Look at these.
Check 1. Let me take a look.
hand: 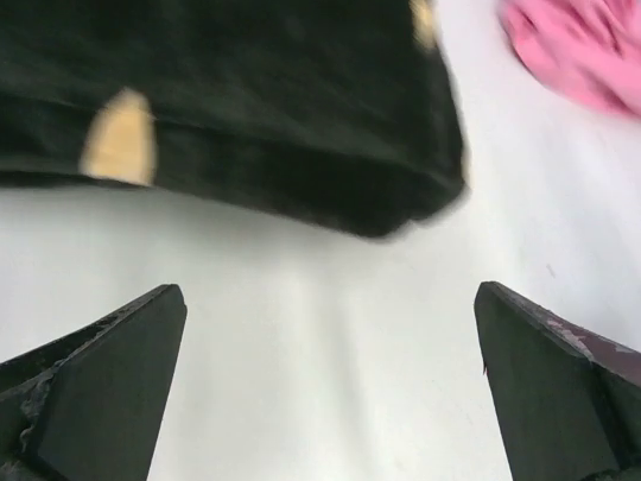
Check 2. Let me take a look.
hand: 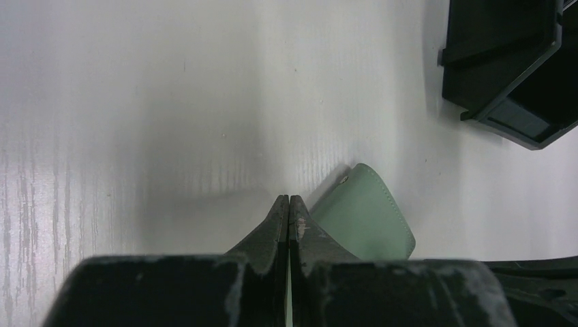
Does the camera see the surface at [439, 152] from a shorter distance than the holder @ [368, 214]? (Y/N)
N.
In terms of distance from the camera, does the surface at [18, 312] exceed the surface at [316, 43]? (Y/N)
N.
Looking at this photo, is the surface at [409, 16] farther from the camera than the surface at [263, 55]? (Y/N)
Y.
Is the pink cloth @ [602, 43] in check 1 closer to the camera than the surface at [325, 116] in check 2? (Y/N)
N.
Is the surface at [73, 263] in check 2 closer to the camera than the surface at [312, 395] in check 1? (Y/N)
Y.
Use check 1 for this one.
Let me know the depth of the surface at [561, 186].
55.1cm.
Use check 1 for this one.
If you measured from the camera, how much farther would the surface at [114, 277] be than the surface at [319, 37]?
8.2cm.
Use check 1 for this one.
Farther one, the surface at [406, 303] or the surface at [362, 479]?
The surface at [406, 303].
